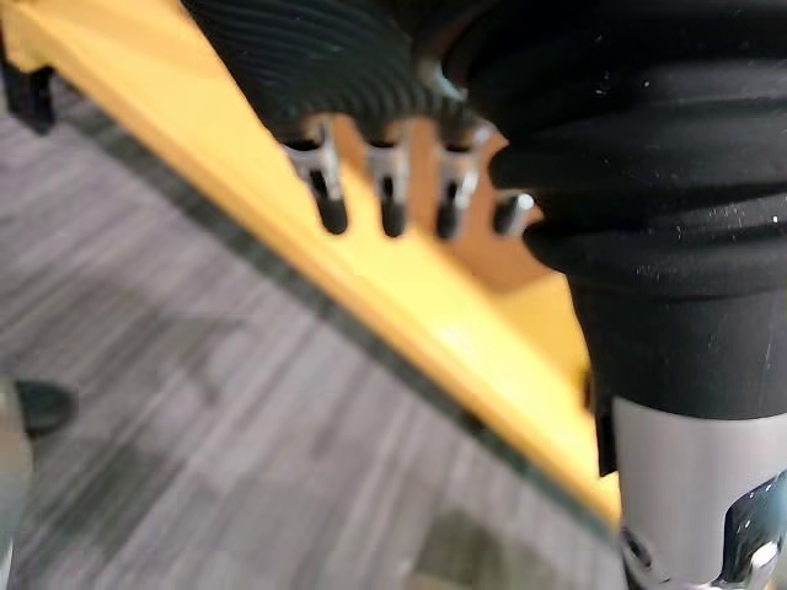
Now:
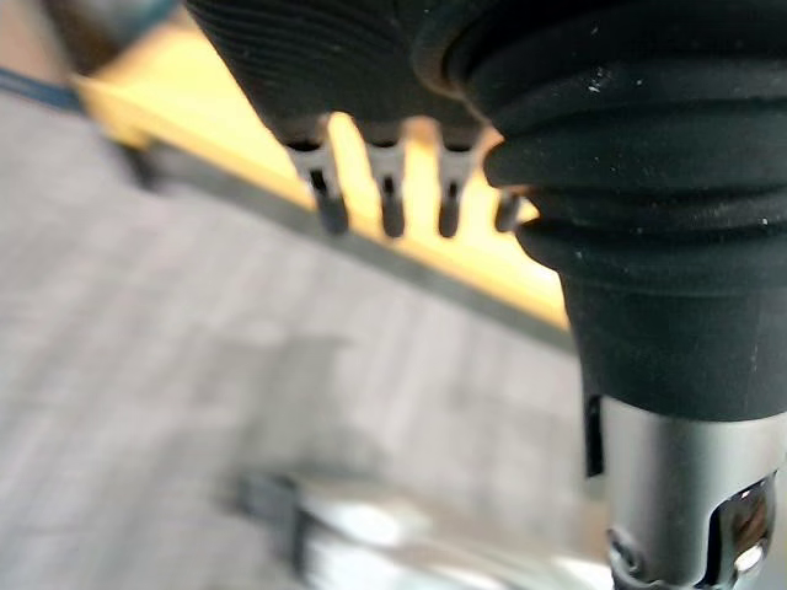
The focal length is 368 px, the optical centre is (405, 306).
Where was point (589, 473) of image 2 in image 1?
on the gripper
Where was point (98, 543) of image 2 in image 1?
out of view
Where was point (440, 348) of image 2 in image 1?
[320, 384]
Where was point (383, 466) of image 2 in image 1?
[208, 505]
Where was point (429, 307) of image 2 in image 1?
[322, 339]
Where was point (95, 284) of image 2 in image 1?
out of view
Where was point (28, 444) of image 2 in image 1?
out of view
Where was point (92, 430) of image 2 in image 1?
out of view
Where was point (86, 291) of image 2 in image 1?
out of view
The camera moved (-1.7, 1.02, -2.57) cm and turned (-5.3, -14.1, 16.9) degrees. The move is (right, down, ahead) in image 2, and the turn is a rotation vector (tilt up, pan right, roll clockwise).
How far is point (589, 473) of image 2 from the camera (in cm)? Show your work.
Match in image 1: it moves with the camera, so can't triangulate
Depth ~ 9.3 cm
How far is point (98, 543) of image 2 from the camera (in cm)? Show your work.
Match in image 1: out of view, so can't triangulate
Depth ~ 43.0 cm
